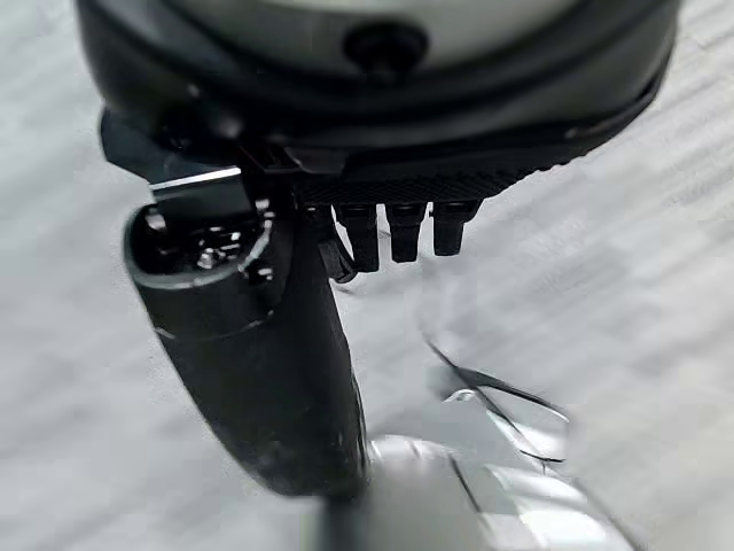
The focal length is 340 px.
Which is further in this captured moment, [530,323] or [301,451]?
[530,323]

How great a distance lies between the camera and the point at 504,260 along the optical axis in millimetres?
646

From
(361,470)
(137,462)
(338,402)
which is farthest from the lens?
(137,462)

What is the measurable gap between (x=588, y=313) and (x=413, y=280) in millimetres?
314

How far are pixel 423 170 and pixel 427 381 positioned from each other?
1.897 ft

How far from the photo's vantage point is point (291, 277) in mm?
62

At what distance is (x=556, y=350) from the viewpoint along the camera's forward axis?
1.974ft

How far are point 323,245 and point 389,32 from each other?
0.067 m

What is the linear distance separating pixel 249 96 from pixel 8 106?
127.5cm

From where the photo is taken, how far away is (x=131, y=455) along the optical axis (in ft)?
1.943

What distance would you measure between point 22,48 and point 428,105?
1370mm

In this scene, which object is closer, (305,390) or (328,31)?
(328,31)

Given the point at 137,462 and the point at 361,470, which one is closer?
the point at 361,470

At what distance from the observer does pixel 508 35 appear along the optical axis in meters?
0.040

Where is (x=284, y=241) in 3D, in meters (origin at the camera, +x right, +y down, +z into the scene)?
(-0.014, -0.008, 0.060)

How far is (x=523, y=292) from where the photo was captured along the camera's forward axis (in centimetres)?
63.0

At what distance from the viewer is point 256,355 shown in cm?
6.5

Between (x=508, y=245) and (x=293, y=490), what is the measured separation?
63.2cm

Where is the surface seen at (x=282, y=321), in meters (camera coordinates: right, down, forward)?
(-0.015, 0.006, 0.063)

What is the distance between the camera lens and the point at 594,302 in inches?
24.31

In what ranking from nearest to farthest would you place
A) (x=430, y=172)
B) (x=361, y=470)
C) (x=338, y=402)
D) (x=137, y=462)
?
(x=430, y=172), (x=338, y=402), (x=361, y=470), (x=137, y=462)

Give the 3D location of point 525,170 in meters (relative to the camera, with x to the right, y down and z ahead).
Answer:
(0.028, -0.020, 0.061)

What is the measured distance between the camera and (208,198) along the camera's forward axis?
0.052 meters
